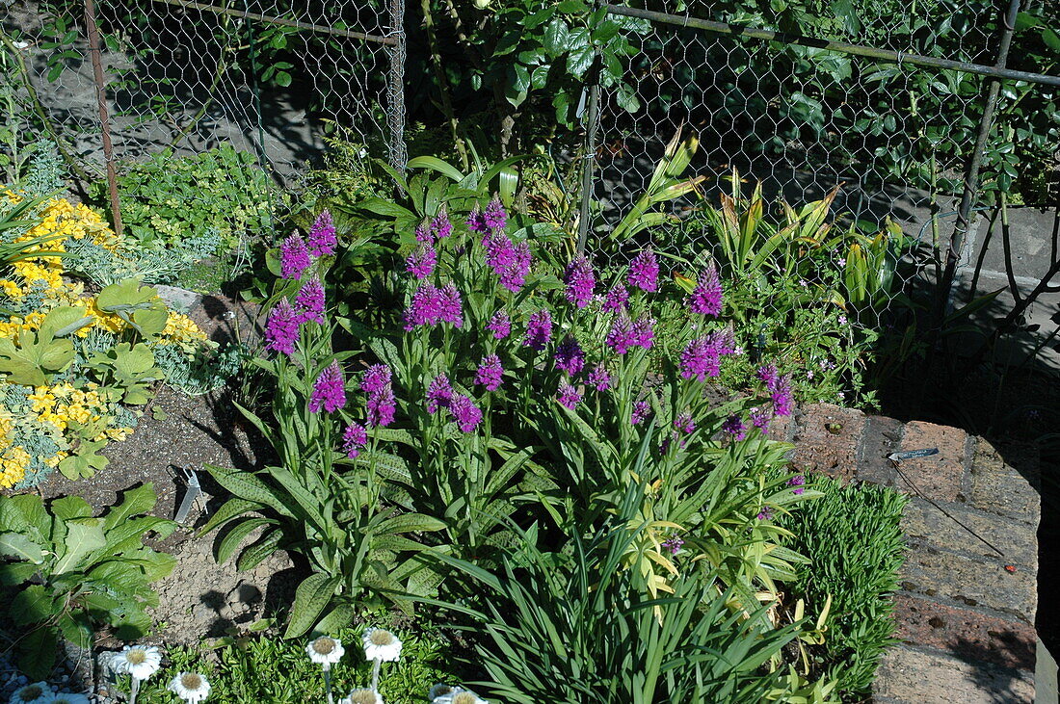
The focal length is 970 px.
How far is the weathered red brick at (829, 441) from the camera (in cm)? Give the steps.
Edges: (835, 405), (822, 473)
Actual size ≈ 27.0 cm
Apparent size = √((835 - 822)² + (473 - 405)²) = 69 px
Depth = focal length · actual size / apparent size = 970 · 27.0 / 69 = 379.6 cm
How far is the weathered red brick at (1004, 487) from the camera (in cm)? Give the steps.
Edges: (972, 438), (1037, 527)
Actual size ≈ 40.5 cm
Apparent size = √((1037 - 972)² + (527 - 438)²) = 110 px
Depth = focal length · actual size / apparent size = 970 · 40.5 / 110 = 357.1 cm
